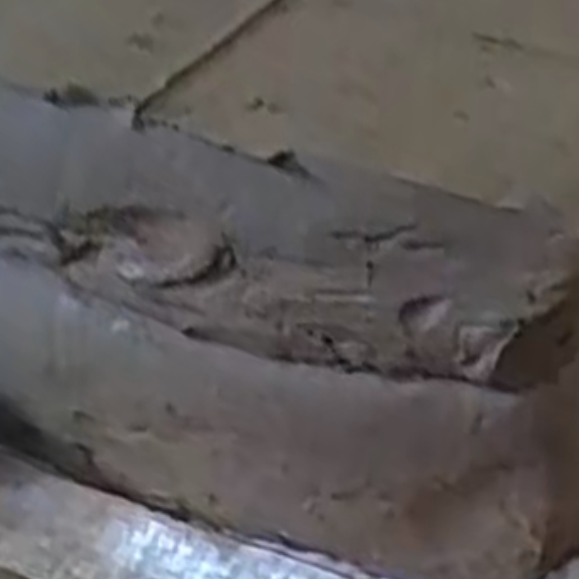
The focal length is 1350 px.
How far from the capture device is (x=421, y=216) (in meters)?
0.56

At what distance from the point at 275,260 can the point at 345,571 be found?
19.3cm

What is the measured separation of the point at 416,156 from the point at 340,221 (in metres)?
0.04

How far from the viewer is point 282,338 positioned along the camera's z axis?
61.6 centimetres

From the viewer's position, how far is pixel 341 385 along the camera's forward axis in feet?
2.03

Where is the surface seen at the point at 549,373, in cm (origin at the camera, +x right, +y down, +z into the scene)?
(12.0, 3.9, 61.6)

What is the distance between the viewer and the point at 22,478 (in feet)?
2.41

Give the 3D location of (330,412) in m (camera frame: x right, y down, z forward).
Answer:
(0.019, 0.058, 0.630)

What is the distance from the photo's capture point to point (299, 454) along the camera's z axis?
646 millimetres

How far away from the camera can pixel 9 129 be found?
0.64 m

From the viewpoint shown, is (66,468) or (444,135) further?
(66,468)

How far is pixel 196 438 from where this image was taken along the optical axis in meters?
0.67

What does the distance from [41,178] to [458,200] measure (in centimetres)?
21.0

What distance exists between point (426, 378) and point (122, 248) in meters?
0.16

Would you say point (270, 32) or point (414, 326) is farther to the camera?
point (270, 32)

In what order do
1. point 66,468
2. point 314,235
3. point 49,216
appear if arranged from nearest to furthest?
point 314,235
point 49,216
point 66,468

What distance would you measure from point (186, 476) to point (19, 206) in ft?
0.52

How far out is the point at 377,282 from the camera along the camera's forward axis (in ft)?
1.92

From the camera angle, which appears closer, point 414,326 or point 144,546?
point 414,326

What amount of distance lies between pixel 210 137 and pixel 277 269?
64 millimetres

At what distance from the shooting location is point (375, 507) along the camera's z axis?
0.65 metres

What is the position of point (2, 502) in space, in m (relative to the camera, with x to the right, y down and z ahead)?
(-0.153, 0.113, 0.719)

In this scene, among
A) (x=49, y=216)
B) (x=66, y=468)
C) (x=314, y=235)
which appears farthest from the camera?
(x=66, y=468)
